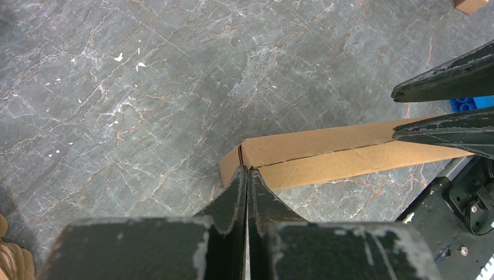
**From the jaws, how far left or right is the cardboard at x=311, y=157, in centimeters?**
3.8 to the right

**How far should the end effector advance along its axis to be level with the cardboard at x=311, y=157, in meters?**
0.006

